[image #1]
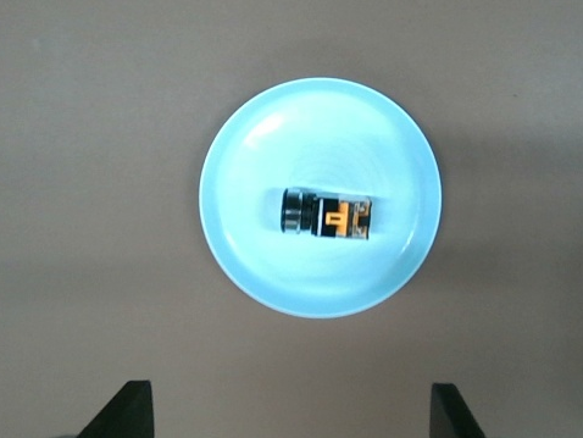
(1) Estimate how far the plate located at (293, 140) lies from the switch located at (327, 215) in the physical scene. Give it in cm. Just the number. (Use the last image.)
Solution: 6.8
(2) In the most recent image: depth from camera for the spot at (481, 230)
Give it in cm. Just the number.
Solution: 37.8
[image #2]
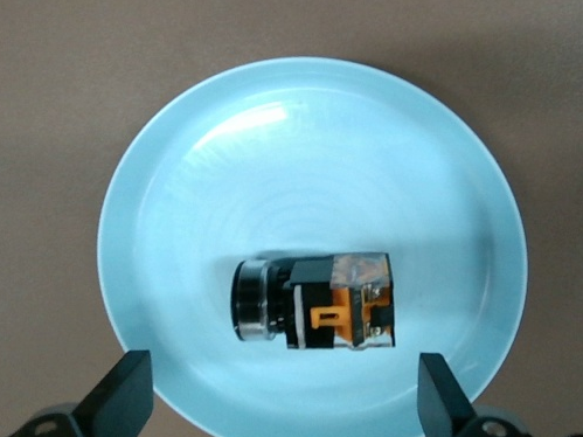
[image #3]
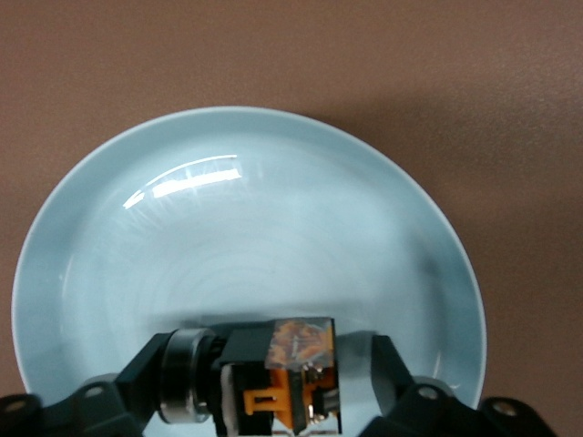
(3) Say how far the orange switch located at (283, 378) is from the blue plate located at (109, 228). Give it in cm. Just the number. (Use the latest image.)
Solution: 9.2
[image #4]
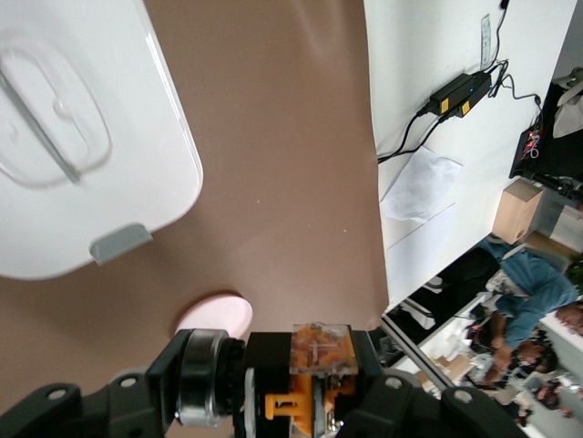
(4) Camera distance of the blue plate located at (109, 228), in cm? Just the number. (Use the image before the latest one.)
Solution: 14.5
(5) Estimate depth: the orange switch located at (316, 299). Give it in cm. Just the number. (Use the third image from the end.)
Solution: 17.9
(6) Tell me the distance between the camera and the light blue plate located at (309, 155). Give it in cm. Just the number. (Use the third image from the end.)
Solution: 19.6
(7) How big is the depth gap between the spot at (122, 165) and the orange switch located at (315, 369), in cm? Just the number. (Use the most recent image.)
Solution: 23.8
